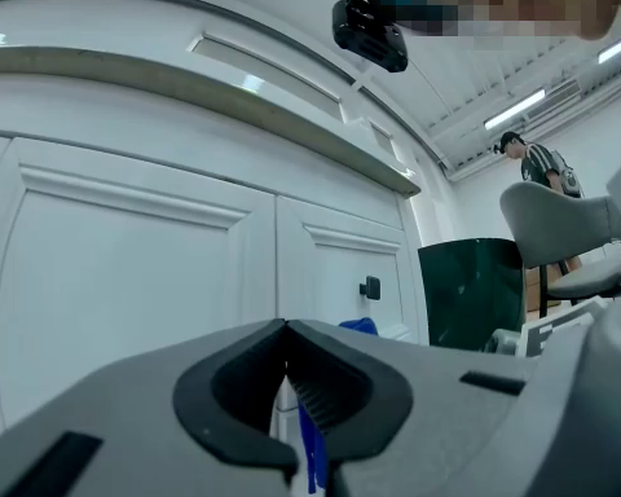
Which is the more faraway one, the cloth at pixel <359, 325> or point <453, 236>? Tell me briefly.
Point <453, 236>, by depth.
Depth check: is the door at pixel <133, 276> in front of point <344, 320> from the camera's point of view? Return a boolean.
True
Camera-to-point <137, 157> range? Tell me briefly.
Around 12.5 cm.
Distance of point <148, 161> from the lens? Tell me briefly.
13.2 cm from the camera.
between point <108, 268> and point <459, 146> which is further from camera
Answer in a sentence.
Point <459, 146>, it's more distant.
Say the depth of point <146, 137>. Answer in a sentence.
It's 13.1 cm away.
Please estimate how far the door at pixel <133, 276> lies from the cloth at pixel <359, 325>. Tell me briefly.
About 17.8 cm.
How distant is point <137, 157> from point <108, 268>? Answer in a sentence.
It's about 10.3 cm.
